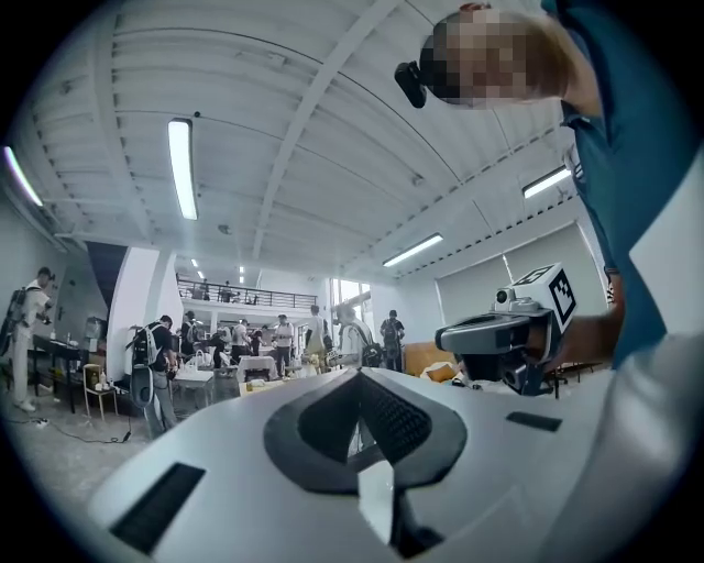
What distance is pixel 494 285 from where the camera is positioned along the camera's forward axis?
2.910 meters

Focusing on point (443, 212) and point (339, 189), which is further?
point (443, 212)

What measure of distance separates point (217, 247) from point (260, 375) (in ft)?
8.306

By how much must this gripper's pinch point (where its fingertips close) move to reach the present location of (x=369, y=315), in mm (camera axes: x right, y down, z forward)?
(477, 937, 5179)

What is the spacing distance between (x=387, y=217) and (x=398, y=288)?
2806 millimetres

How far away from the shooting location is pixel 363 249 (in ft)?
10.142

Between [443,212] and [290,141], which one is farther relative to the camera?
[443,212]

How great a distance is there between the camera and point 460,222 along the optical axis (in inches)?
94.84

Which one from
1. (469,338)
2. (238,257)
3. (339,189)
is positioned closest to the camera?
(469,338)

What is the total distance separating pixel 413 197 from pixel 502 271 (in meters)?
2.632

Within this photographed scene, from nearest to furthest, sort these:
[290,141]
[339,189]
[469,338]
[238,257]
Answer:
1. [469,338]
2. [290,141]
3. [339,189]
4. [238,257]

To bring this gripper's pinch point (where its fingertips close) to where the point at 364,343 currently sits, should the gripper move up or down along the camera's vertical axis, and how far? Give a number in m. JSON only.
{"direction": "down", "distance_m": 0.500}

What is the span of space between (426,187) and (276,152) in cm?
168.5

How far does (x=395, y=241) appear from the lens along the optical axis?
282.7 cm

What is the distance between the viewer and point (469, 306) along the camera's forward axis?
3.319 m

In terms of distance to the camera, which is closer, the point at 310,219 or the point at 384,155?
the point at 384,155

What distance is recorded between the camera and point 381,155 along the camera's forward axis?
4.483 feet

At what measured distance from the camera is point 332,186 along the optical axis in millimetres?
1700

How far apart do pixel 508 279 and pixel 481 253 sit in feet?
2.643

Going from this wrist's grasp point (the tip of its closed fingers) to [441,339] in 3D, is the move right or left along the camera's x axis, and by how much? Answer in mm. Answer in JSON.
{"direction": "right", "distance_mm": 85}

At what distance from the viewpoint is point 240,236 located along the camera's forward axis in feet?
7.568

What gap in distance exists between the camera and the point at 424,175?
5.218ft

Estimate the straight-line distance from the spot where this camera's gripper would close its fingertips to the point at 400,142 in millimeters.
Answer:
1825

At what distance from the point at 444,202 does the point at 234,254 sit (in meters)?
3.354

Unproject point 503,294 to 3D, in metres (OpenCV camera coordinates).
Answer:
(0.207, 0.013, 0.185)

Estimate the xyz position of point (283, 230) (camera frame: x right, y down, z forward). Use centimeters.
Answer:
(-107.0, -82.1, 233.6)

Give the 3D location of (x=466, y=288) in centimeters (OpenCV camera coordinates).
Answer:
(258.4, 9.5, 338.0)
